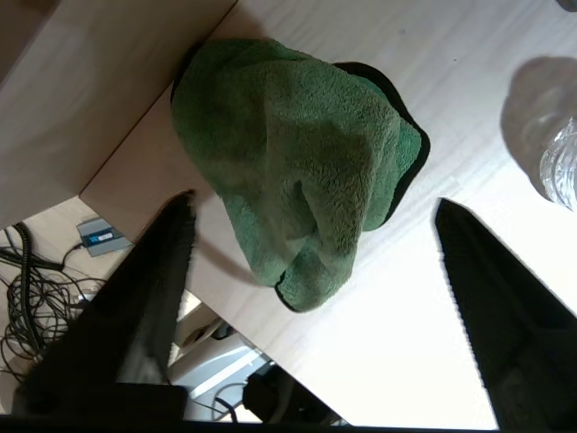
- Which of the spot at pixel <531, 209> and the cloth located at <298, 156> is at the greater distance from the camera?
= spot at pixel <531, 209>
- What's the distance from my viewpoint to the spot at pixel <49, 125> in mm?
= 171
- How far does the spot at pixel <571, 133> lie from the point of view of this shot in mm?
= 249
- The spot at pixel <108, 124> closer than 300 millimeters to the lens?
= yes
